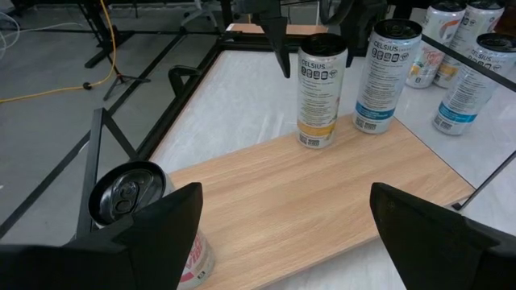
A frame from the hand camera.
The gripper, to aim squarely at the white can near 493,51, must move in the image up.
Relative to my fingers, the white can near 493,51 is on my right.
From the viewpoint of this photo, the white can near 493,51 is 351 mm away.
